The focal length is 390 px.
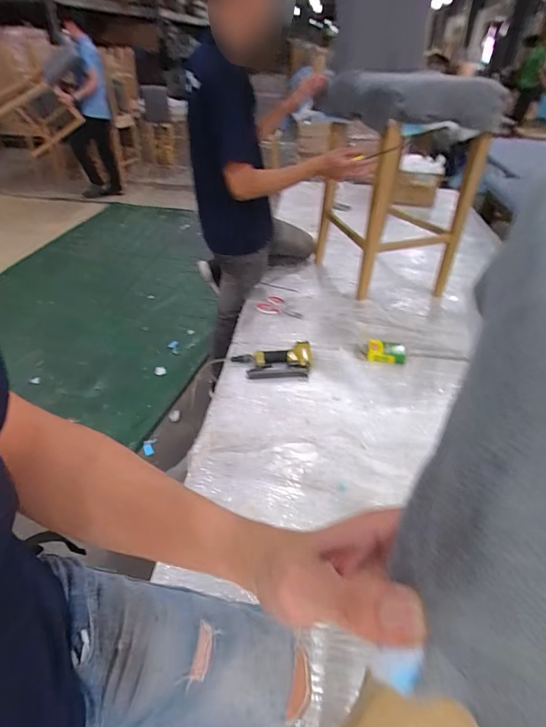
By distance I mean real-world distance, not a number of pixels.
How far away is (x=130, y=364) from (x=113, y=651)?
195.3cm

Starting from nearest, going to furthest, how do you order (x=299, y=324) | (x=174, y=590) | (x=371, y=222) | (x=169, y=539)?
(x=169, y=539)
(x=174, y=590)
(x=371, y=222)
(x=299, y=324)

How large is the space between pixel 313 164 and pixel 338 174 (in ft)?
0.268

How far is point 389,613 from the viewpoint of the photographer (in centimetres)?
15.3

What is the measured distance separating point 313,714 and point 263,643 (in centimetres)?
18.1

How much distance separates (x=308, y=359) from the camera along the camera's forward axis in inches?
46.51

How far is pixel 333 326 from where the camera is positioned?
140.9 cm

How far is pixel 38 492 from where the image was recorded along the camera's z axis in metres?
0.296

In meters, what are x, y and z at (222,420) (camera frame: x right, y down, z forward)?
(-0.131, 0.149, 1.017)

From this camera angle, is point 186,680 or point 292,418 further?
point 292,418

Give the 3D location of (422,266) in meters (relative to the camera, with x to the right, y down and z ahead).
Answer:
(0.685, -0.446, 1.785)

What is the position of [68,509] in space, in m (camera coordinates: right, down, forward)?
(-0.151, 0.108, 0.289)

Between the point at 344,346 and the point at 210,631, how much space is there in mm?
965

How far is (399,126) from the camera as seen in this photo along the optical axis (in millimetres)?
1040

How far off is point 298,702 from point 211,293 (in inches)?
99.68

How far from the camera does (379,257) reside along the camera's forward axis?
5.850ft

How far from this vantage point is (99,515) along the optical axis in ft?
0.919

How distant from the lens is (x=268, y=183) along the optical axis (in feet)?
3.806

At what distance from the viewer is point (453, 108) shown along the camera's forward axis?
1112 millimetres

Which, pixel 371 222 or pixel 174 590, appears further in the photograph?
pixel 371 222

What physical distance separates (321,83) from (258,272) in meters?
0.622

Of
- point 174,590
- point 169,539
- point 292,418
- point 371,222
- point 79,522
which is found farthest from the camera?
point 371,222

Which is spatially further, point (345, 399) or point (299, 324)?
point (299, 324)
